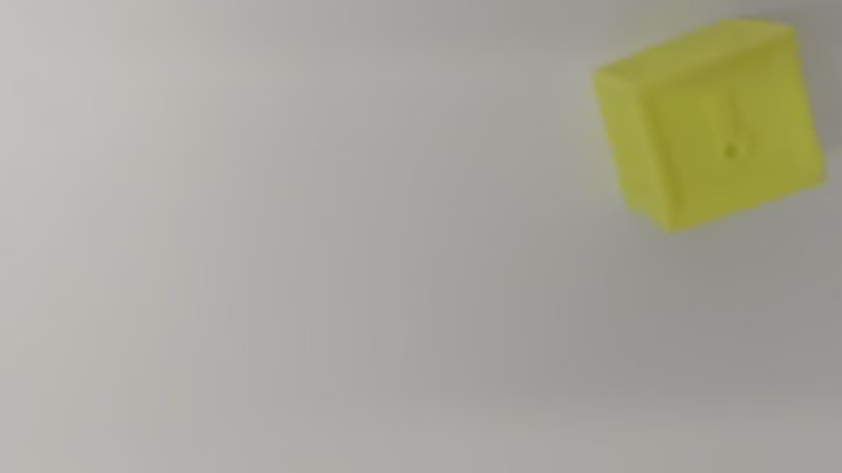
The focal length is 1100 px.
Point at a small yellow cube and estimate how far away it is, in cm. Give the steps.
Position in the image: (710, 122)
Edges: (686, 32), (735, 210)
Span in the image = √((735 - 686)² + (210 - 32)²) = 185 px
True span ≈ 6.7 cm
Depth = focal length × true span / span in the image = 1100 × 6.7 / 185 = 39.8 cm
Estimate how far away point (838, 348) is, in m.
0.443
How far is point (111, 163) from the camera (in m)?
0.426
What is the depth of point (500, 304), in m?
0.440
